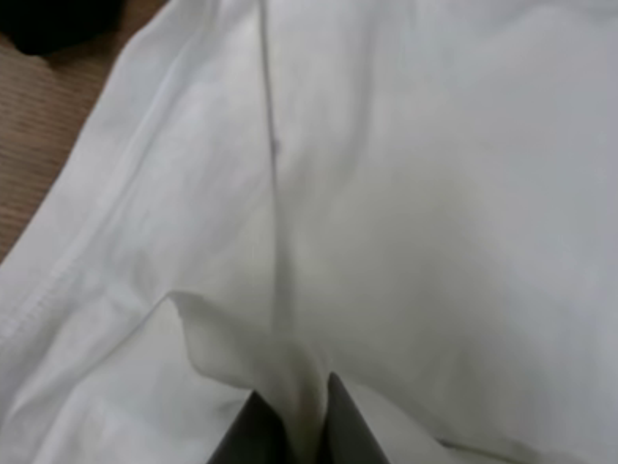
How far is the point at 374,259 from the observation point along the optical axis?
19.5cm

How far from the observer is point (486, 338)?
0.692 ft

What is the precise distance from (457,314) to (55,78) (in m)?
0.169

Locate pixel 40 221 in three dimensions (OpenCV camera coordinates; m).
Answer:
(-0.086, -0.003, 0.163)

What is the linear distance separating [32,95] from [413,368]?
167mm

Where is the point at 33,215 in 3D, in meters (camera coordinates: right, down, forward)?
(-0.088, -0.005, 0.163)

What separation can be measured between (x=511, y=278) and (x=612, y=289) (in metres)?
0.051

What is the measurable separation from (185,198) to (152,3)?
64mm

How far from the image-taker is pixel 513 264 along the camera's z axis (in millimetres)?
211

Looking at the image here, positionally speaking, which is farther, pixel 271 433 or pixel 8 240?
pixel 8 240

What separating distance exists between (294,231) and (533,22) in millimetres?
128

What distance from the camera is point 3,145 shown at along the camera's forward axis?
0.519 ft

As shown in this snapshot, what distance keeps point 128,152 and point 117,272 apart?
0.040 meters

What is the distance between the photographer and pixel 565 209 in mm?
215

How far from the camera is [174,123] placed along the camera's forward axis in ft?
0.559

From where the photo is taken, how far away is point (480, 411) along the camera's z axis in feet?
0.700

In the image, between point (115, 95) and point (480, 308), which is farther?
point (480, 308)

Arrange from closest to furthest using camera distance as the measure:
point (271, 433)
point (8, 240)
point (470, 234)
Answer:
point (271, 433)
point (8, 240)
point (470, 234)

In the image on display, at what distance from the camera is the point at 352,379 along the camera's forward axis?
0.196 metres

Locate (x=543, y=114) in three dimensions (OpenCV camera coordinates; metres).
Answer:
(0.096, -0.048, 0.208)

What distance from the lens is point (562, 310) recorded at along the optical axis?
21.9 cm

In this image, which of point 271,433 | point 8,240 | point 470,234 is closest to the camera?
point 271,433

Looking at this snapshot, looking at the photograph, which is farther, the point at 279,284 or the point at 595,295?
the point at 595,295
